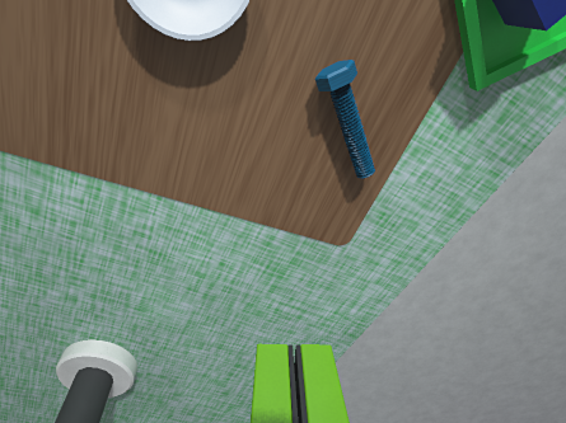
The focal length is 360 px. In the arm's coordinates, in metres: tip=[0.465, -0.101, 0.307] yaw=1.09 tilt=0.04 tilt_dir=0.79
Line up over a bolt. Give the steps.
Bolt: at (347, 113)
Spot straight below the gripper: (267, 136)
Error right in the image ≈ 0.058 m
Error up in the image ≈ 0.023 m
Image right, in the arm's axes = (cos(yaw), sin(yaw)) = (cos(1.09), sin(1.09)) = (0.462, 0.887)
Image up, in the arm's axes = (-sin(yaw), cos(yaw)) = (-0.887, 0.462)
Move = error right × image right + error up × image up = 0.058 × (0.462, 0.887) + 0.023 × (-0.887, 0.462) = (0.006, 0.062) m
New position = tip + move = (0.465, -0.101) + (0.006, 0.062) = (0.471, -0.039) m
Length of the move = √(0.006² + 0.062²) = 0.062 m
Lined up already (within 0.02 m)? 0.062 ≥ 0.02, so no
